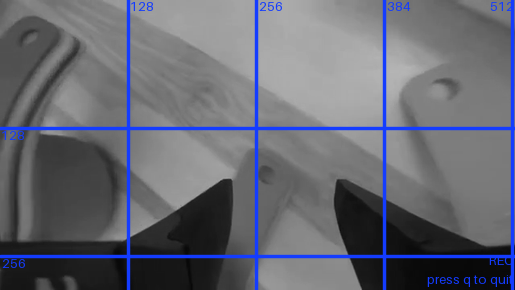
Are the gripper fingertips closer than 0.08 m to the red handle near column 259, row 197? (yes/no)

Yes

